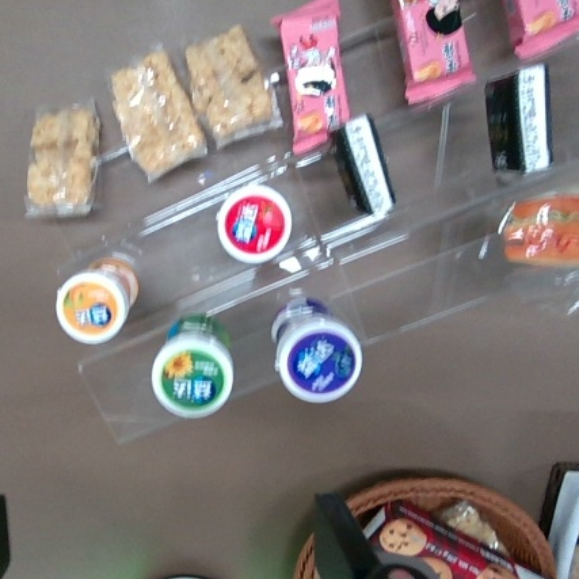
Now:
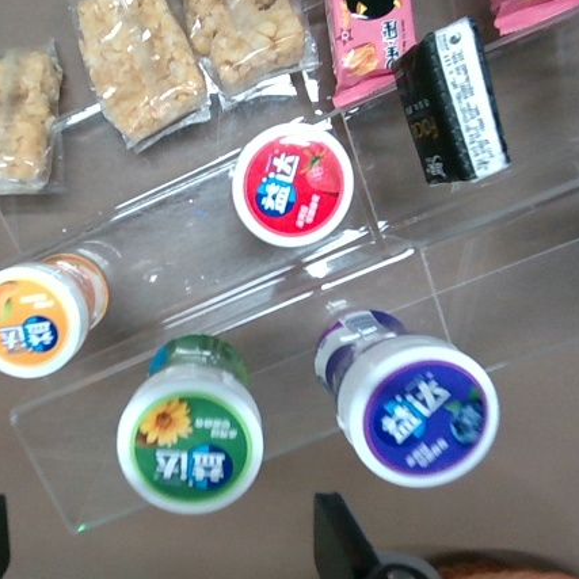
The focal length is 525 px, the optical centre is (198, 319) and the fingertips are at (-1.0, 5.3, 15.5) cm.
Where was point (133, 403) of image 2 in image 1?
[160, 356]
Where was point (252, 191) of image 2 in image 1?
[230, 228]
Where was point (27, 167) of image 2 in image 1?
[79, 196]
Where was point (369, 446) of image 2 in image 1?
[290, 378]
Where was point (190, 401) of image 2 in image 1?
[192, 354]
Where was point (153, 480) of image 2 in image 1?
[172, 396]
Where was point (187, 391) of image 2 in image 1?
[190, 348]
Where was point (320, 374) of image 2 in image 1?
[274, 339]
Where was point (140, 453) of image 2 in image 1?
[165, 382]
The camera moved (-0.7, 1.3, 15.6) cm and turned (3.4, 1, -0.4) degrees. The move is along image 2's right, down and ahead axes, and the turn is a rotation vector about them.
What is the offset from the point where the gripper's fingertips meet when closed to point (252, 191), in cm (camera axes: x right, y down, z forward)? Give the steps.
Same point in image 1: (230, 228)
Lens distortion: small
Corrected for the turn = (230, 228) rotated by (-3.4, -1, 0.4) degrees = (221, 260)
Shift in y = 260 - 191 = 69 px
Pixels from centre = 260 - 319 = -59 px
Depth = (focal length * move down - pixels from centre * move ahead) / shift = (525 * 1.3 - (-59) * 15.6) / 69 = (682.5 - (-920.4)) / 69 = 1602.9 / 69 = 23.2 cm
Right of the camera = (x - centre x) * depth / focal length = (252 - 198) * 23.2 / 525 = 2.4 cm
Down from the camera = (y - centre y) * depth / focal length = (191 - 319) * 23.2 / 525 = -5.7 cm
From the fingertips = (right, down, depth) - fingertips = (2.4, -5.7, 23.2) - (-1.0, 5.3, 15.5) = (3.4, -11.0, 7.7) cm
Is that point where the fingertips would close? no
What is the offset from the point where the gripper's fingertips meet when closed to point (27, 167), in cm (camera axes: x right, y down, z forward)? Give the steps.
Same point in image 1: (79, 196)
Lens distortion: small
Corrected for the turn = (79, 196) rotated by (-3.4, -1, 0.4) degrees = (72, 227)
Shift in y = 227 - 167 = 60 px
Pixels from centre = 227 - 319 = -92 px
Depth = (focal length * move down - pixels from centre * move ahead) / shift = (525 * 1.3 - (-92) * 15.6) / 60 = (682.5 - (-1435.2)) / 60 = 2117.7 / 60 = 35.3 cm
Right of the camera = (x - centre x) * depth / focal length = (27 - 198) * 35.3 / 525 = -11.5 cm
Down from the camera = (y - centre y) * depth / focal length = (167 - 319) * 35.3 / 525 = -10.2 cm
From the fingertips = (right, down, depth) - fingertips = (-11.5, -10.2, 35.3) - (-1.0, 5.3, 15.5) = (-10.5, -15.5, 19.8) cm
Is that point where the fingertips would close? no
